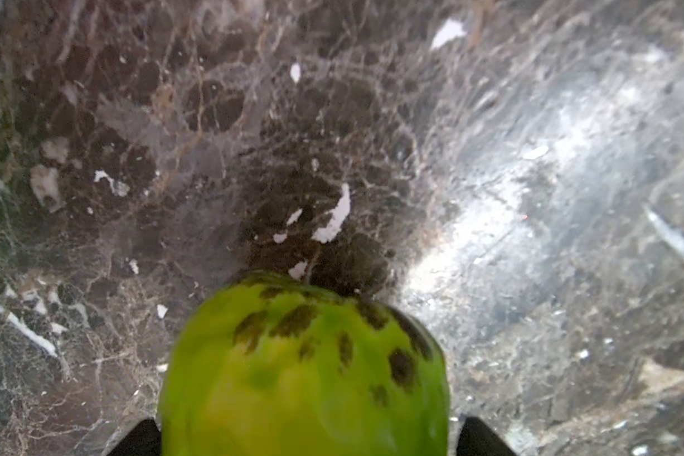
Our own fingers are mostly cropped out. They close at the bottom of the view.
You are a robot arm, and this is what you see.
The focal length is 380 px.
Query: Before grasping the glossy green custard apple located at [307, 394], what lateral and vertical alignment move is needed? Answer in a sentence.
Result: The end effector points straight at the glossy green custard apple located at [307, 394] after shifting 0 mm left and 29 mm up.
Query: What's the camera depth reading for the glossy green custard apple located at [307, 394]? Answer in a sentence.
Result: The distance from the camera to the glossy green custard apple located at [307, 394] is 71 mm.
